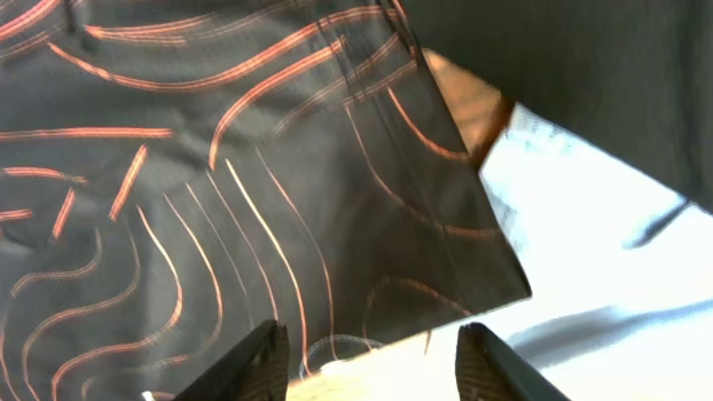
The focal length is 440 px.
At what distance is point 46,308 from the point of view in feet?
0.587

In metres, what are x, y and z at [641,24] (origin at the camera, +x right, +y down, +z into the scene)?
(0.074, -0.045, 0.107)

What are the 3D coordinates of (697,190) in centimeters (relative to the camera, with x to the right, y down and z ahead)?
(9.8, -0.3, 12.0)

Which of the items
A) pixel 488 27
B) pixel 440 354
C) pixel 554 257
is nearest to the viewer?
pixel 488 27

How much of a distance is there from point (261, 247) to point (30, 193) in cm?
8.7

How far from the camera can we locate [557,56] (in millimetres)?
116

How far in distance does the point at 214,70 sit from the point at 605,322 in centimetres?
15.6

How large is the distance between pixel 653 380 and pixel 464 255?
8.7 cm

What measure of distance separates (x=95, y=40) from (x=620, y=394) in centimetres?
22.0

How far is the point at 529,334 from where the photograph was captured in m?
0.155

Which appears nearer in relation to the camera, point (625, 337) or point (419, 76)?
point (419, 76)

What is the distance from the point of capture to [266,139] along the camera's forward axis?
142 millimetres

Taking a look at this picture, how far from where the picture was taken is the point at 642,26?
107 millimetres

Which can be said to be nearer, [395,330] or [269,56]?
[269,56]

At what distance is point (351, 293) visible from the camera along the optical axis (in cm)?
15.8

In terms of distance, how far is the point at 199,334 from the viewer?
174 mm

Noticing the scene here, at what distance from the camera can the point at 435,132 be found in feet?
0.435

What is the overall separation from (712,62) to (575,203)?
0.051 meters

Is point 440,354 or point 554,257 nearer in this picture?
point 554,257

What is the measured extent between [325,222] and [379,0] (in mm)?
72

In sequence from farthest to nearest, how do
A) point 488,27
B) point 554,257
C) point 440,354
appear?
point 440,354
point 554,257
point 488,27

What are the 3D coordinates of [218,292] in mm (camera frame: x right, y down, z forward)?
(-51, 34, 165)

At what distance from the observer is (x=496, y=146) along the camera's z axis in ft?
0.426
